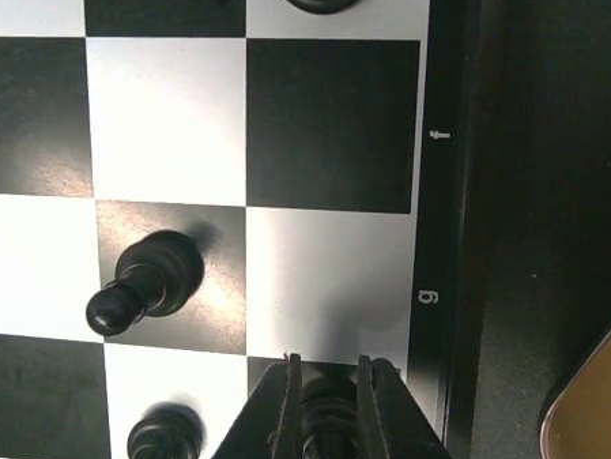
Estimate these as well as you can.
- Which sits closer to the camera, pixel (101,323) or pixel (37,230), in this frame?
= pixel (101,323)
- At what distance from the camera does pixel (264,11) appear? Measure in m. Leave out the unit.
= 0.095
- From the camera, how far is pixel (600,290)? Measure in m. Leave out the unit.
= 0.114
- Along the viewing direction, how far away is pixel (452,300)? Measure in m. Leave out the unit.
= 0.103
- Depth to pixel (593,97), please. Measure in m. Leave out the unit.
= 0.105
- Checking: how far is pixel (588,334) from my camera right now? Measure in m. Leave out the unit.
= 0.117
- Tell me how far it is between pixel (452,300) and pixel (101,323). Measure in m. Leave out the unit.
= 0.064
